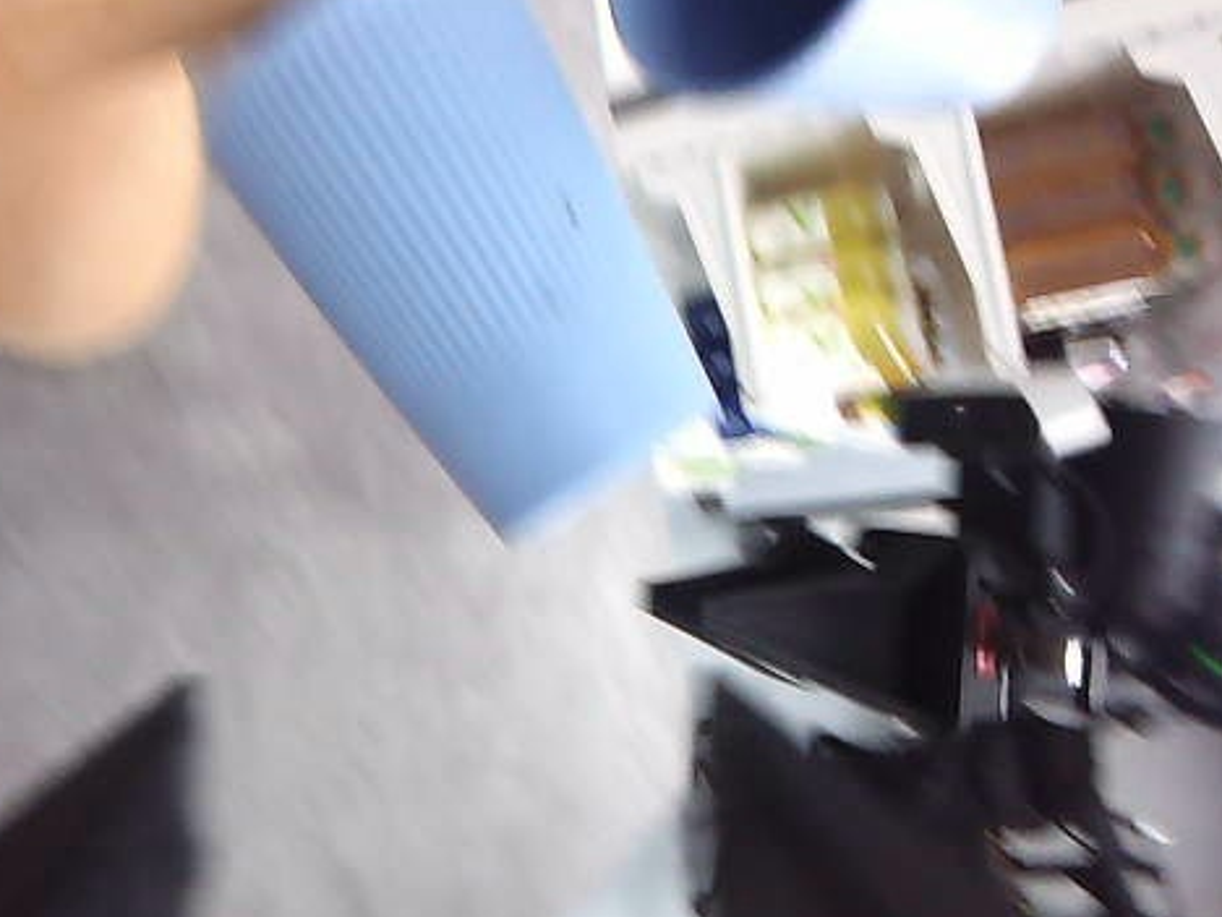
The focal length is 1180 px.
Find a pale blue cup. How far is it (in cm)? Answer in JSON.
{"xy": [395, 126], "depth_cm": 22.6}
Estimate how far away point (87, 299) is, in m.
0.326
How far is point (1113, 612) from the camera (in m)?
0.331
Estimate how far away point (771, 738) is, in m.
0.109
